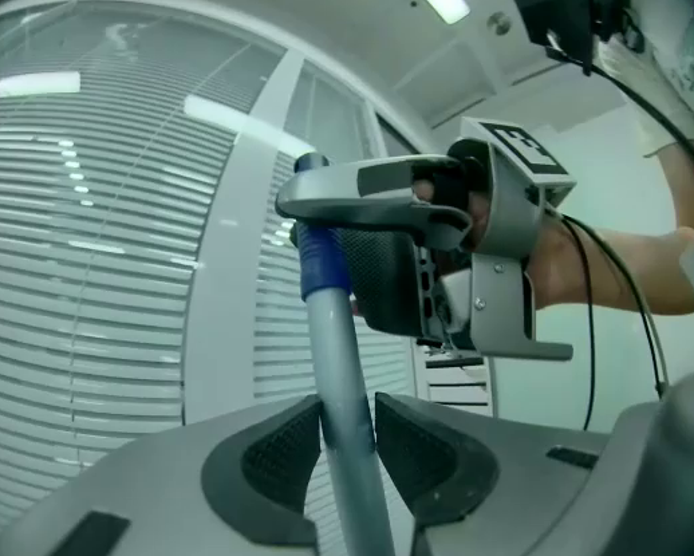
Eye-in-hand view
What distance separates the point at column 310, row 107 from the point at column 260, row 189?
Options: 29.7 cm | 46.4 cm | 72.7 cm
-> 46.4 cm
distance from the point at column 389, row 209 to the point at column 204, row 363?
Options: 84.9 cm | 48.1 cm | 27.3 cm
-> 27.3 cm
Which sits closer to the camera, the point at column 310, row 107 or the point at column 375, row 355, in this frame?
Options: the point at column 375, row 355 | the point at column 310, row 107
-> the point at column 375, row 355
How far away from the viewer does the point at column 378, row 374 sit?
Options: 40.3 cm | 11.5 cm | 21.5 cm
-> 40.3 cm
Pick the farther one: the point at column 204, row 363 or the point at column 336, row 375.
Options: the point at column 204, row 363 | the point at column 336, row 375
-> the point at column 204, row 363
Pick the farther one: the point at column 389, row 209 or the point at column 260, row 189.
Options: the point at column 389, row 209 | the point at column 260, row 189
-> the point at column 260, row 189
